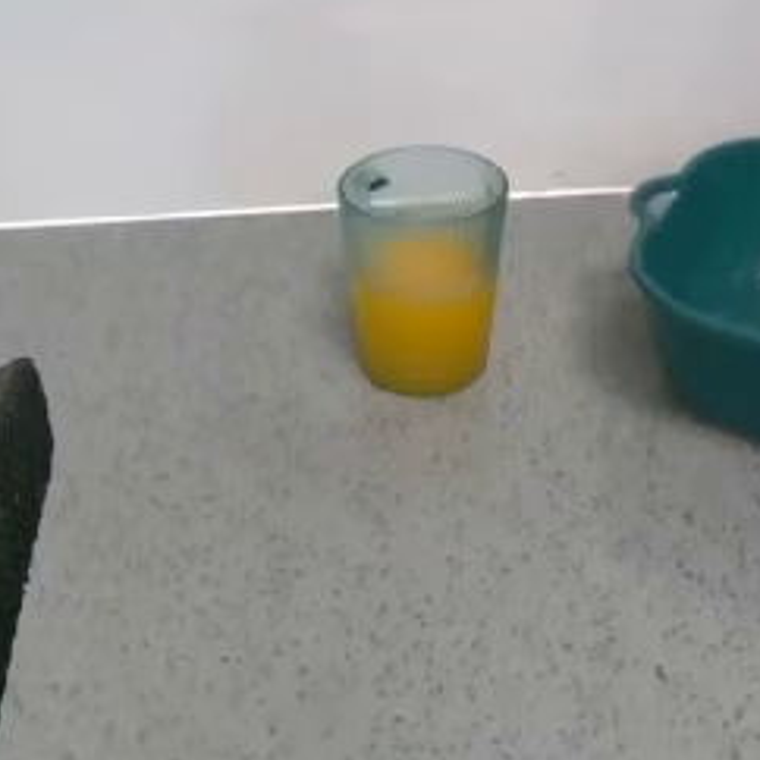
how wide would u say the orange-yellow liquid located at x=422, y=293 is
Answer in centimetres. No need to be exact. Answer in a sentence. A gripper closing on the orange-yellow liquid located at x=422, y=293 needs an opening of about 7 centimetres.
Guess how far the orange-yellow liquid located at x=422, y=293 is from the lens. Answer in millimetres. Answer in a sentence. Looking through the camera, the orange-yellow liquid located at x=422, y=293 is about 501 millimetres away.
